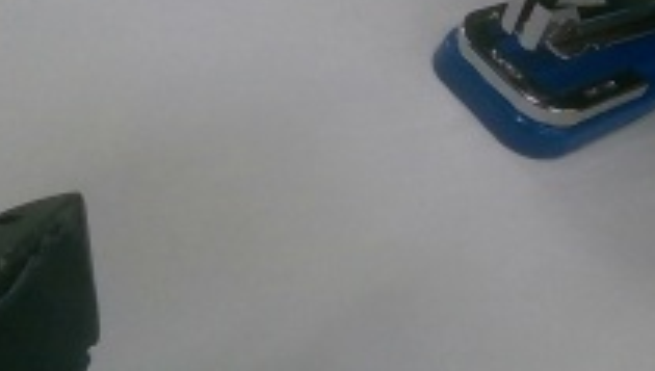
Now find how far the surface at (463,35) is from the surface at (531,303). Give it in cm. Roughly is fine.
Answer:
9 centimeters
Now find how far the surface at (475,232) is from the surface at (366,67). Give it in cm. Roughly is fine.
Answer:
7 centimeters
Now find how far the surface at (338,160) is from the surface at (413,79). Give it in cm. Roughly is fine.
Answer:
5 centimeters
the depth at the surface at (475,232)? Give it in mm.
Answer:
190 millimeters
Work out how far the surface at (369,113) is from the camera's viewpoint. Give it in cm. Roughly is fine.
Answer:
21 centimeters
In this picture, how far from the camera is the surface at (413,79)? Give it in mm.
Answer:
228 millimeters
